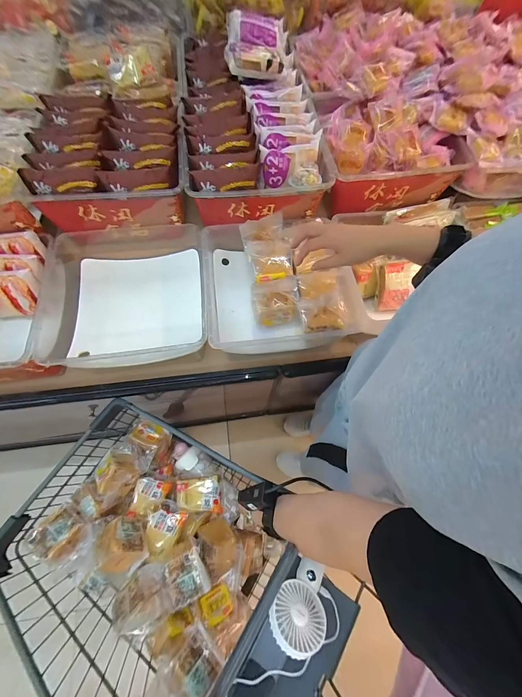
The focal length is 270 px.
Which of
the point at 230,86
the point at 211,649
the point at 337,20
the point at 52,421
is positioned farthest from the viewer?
the point at 52,421

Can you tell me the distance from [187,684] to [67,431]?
37.47 inches

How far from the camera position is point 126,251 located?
2.109ft

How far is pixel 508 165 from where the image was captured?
0.597 meters

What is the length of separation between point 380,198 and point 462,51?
0.459 meters

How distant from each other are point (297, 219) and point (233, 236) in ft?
0.503

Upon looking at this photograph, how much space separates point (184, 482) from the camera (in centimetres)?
68.0

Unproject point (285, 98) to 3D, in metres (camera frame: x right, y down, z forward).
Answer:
(0.056, -0.564, 0.618)

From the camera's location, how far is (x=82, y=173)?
487 mm

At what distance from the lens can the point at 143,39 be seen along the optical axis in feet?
2.111

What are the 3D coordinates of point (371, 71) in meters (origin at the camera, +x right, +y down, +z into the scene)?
(0.240, -0.604, 0.595)

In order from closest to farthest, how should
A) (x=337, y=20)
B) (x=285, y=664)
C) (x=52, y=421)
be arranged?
(x=285, y=664) → (x=337, y=20) → (x=52, y=421)

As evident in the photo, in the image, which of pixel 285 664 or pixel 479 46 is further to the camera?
pixel 479 46

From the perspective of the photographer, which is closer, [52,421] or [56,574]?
[56,574]

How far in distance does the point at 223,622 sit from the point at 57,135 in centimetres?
104.4

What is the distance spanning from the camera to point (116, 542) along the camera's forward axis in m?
0.555

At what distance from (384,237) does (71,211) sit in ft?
1.907

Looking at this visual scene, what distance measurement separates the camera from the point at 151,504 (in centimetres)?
63.5

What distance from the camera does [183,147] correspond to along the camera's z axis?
545 mm

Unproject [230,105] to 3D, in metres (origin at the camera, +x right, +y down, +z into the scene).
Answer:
(-0.067, -0.523, 0.589)

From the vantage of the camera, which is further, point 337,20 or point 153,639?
point 337,20

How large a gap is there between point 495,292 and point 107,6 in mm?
1060

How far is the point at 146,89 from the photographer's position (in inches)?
24.78
